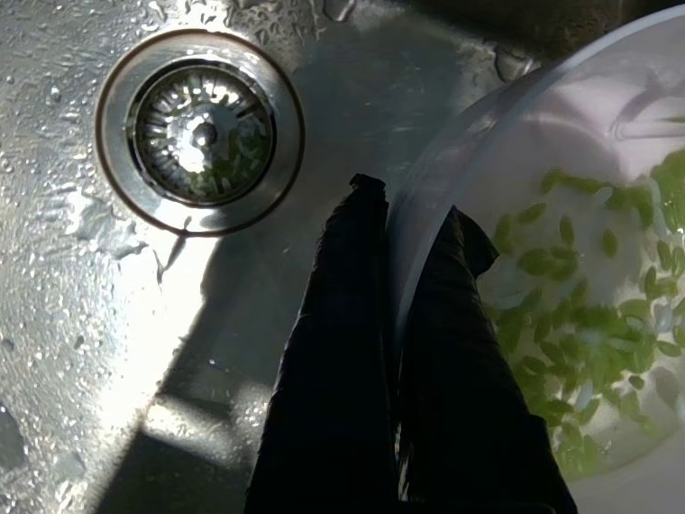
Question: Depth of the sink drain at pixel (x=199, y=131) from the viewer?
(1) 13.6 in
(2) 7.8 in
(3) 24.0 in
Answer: (1)

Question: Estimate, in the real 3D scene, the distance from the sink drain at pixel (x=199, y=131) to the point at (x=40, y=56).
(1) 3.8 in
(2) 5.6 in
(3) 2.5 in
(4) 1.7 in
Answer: (1)

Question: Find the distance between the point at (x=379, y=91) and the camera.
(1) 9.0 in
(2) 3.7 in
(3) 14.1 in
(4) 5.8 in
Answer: (3)

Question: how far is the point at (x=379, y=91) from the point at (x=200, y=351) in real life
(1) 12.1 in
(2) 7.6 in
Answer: (2)

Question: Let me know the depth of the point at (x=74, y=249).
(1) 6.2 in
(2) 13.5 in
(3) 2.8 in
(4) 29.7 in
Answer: (2)

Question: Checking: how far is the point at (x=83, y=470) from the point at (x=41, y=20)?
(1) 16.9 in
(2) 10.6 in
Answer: (2)

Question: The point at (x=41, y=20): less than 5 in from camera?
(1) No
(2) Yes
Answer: (1)

